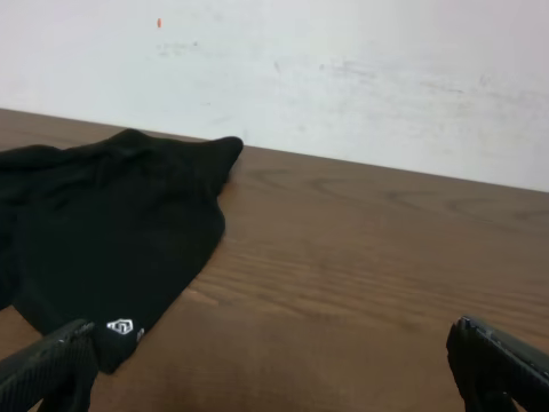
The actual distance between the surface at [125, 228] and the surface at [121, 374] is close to 15.4 centimeters.
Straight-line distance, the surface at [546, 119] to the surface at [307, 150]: 37.2 centimeters.
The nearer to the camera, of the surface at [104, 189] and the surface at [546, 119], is the surface at [104, 189].
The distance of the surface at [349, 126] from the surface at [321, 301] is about 34.0 centimeters.
